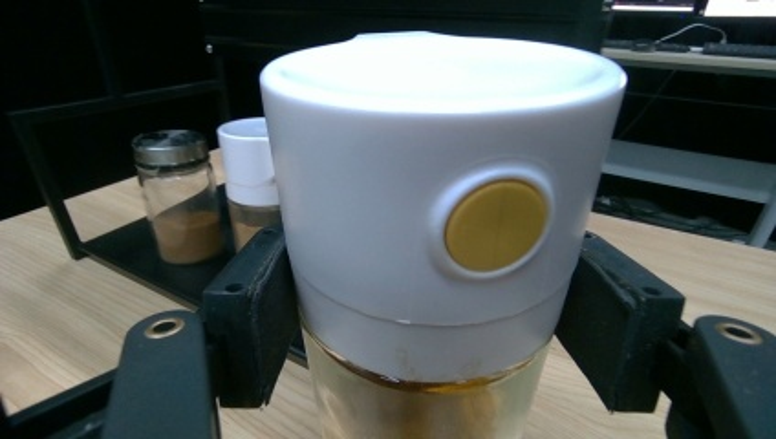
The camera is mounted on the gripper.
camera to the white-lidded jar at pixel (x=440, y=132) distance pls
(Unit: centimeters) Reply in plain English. The depth of the white-lidded jar at pixel (x=440, y=132) is 4.5 cm.
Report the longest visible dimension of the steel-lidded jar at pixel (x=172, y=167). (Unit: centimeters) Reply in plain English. In real life, the steel-lidded jar at pixel (x=172, y=167) is about 10.5 cm long.
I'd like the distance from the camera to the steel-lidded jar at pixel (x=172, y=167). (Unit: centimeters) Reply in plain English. Relative to the camera, the steel-lidded jar at pixel (x=172, y=167) sits at a depth of 29.3 cm.
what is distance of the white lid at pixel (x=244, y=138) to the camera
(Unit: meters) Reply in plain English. The white lid at pixel (x=244, y=138) appears at a camera distance of 0.234 m.
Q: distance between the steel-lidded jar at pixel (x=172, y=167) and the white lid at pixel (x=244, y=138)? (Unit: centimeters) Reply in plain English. From the steel-lidded jar at pixel (x=172, y=167) to the white lid at pixel (x=244, y=138) it is 9.5 cm.
